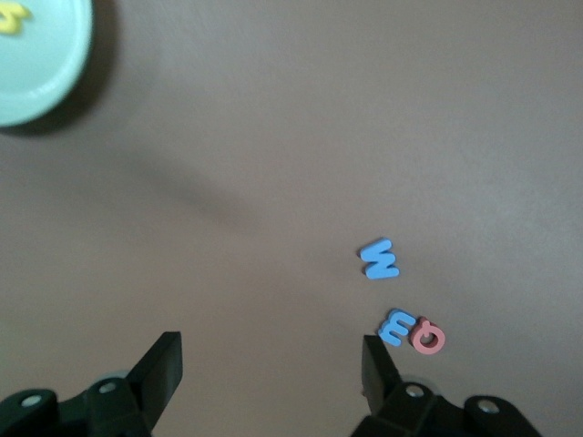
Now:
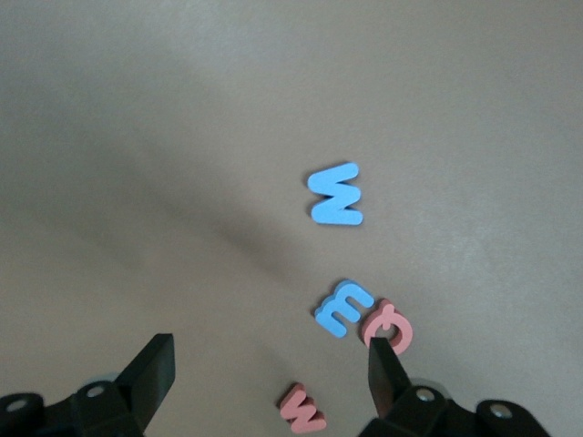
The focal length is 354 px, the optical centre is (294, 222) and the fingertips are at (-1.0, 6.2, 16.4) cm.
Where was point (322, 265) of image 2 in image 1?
[377, 302]
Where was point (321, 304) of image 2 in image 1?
[381, 327]
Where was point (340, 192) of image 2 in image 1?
[382, 258]
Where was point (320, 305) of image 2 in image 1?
[380, 327]
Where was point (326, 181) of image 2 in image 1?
[372, 253]
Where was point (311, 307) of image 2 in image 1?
[375, 329]
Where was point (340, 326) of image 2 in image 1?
[396, 339]
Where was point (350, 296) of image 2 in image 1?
[399, 319]
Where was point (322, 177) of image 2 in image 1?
[369, 251]
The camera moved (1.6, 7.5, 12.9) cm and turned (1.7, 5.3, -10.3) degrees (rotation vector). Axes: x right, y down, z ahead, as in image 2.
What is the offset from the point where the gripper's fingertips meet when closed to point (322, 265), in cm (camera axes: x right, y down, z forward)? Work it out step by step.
Match in image 1: (377, 302)
Lens distortion: small
With the camera's turn undone = (377, 302) rotated by (-1.7, -5.3, 10.3) degrees = (327, 322)
Parallax in y = 322 − 265 = 57 px
Pixels from centre = 322 − 222 = 100 px
Depth = (focal length × move down − pixels from centre × move ahead) / parallax = (354 × 7.5 − 100 × 12.9) / 57 = (2655 − 1290) / 57 = 1365 / 57 = 23.9 cm
Right of the camera = (x − centre x) × depth / focal length = (322 − 294) × 23.9 / 354 = 1.9 cm
Down from the camera = (y − centre y) × depth / focal length = (265 − 222) × 23.9 / 354 = 2.9 cm
From the fingertips = (right, down, depth) − fingertips = (1.9, 2.9, 23.9) − (-1.0, 6.2, 16.4) = (2.9, -3.3, 7.5) cm
Is that point where the fingertips would close? no
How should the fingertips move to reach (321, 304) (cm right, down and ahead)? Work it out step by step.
Match in image 1: (381, 327)
Lens distortion: small
With the camera's turn undone = (381, 327) rotated by (-1.7, -5.3, 10.3) degrees = (327, 348)
Parallax in y = 348 − 304 = 44 px
Pixels from centre = 348 − 222 = 126 px
Depth = (focal length × move down − pixels from centre × move ahead) / parallax = (354 × 7.5 − 126 × 12.9) / 44 = (2655 − 1625.4) / 44 = 1029.6 / 44 = 23.4 cm
Right of the camera = (x − centre x) × depth / focal length = (321 − 294) × 23.4 / 354 = 1.8 cm
Down from the camera = (y − centre y) × depth / focal length = (304 − 222) × 23.4 / 354 = 5.4 cm
From the fingertips = (right, down, depth) − fingertips = (1.8, 5.4, 23.4) − (-1.0, 6.2, 16.4) = (2.8, -0.8, 7.0) cm
Is that point where the fingertips would close? no
